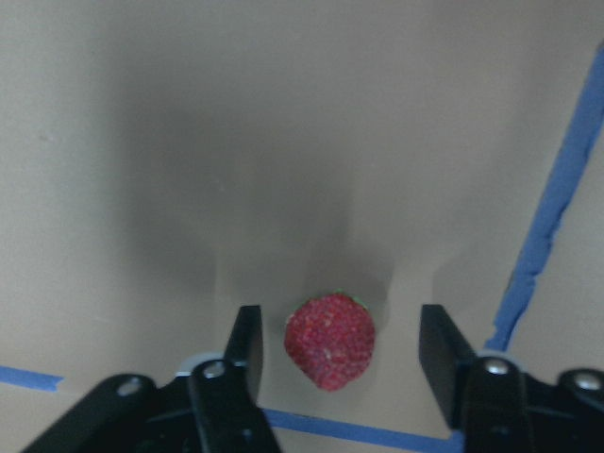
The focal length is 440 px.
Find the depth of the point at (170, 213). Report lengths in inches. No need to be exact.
6in
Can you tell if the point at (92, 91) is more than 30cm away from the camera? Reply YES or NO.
NO
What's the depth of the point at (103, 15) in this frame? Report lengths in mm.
133mm
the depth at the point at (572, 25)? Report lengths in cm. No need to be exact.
12cm
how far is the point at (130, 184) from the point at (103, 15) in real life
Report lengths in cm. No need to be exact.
5cm
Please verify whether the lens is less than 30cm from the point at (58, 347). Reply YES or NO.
YES
